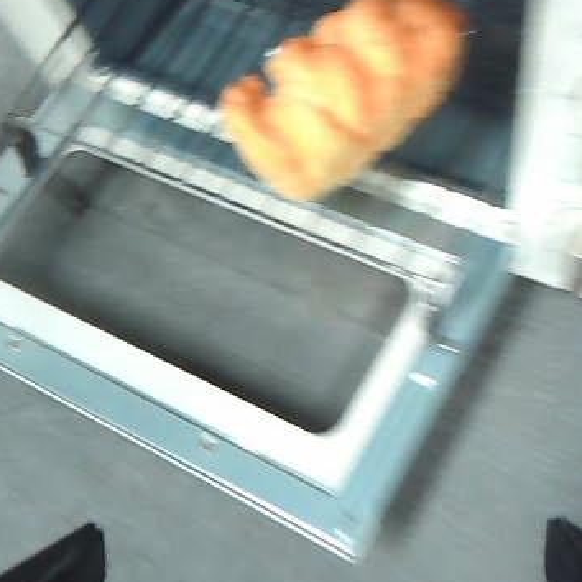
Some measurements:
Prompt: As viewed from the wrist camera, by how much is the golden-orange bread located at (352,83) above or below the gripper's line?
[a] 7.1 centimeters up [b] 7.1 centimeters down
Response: a

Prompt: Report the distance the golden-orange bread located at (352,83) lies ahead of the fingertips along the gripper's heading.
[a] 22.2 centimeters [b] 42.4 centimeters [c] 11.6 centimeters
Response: a

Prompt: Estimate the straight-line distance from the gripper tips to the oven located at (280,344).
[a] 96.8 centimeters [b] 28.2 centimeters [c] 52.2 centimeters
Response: b

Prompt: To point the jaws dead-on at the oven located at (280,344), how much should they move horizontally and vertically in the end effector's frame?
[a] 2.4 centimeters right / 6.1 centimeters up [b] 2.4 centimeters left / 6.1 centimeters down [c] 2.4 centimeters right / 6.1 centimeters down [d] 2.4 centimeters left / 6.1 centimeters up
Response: b

